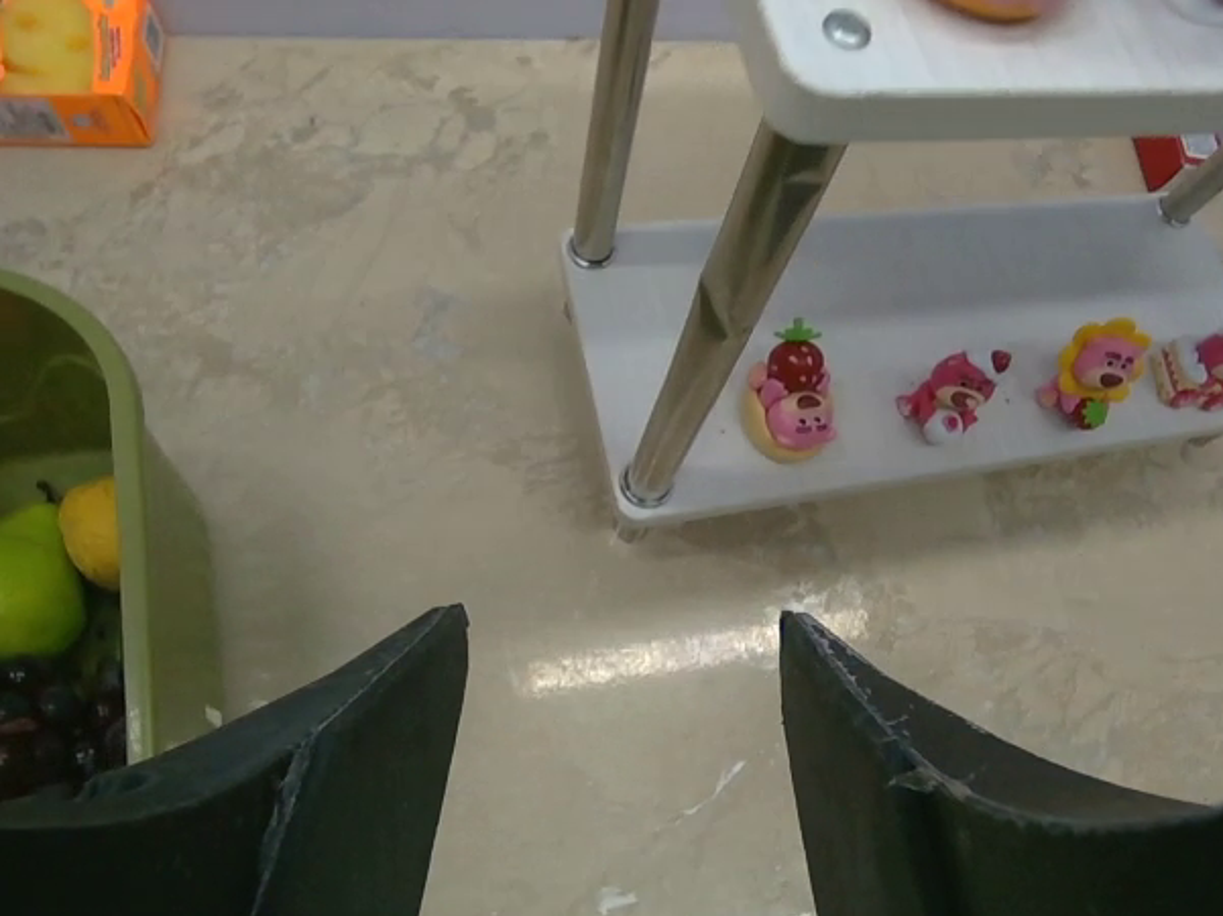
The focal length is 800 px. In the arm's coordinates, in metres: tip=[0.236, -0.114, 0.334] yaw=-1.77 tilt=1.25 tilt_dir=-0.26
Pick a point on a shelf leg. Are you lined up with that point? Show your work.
Shelf leg: pixel (784, 182)
Where the gripper would land, going straight down: (542, 764)
Error right in the picture ≈ 0.045 m
Error up in the picture ≈ 0.129 m
Picture right, in the arm's axes = (cos(yaw), sin(yaw)) = (cos(-1.77), sin(-1.77)) = (-0.198, -0.980)
Picture up, in the arm's axes = (-sin(yaw), cos(yaw)) = (0.980, -0.198)
Move = error right × picture right + error up × picture up = 0.045 × (-0.198, -0.980) + 0.129 × (0.980, -0.198) = (0.118, -0.070) m
New position = tip + move = (0.236, -0.114) + (0.118, -0.070) = (0.354, -0.184) m
Distance to move = √(0.118² + (-0.070)²) = 0.137 m
Lined up (within 0.02 m)? 0.137 ≥ 0.02, so no
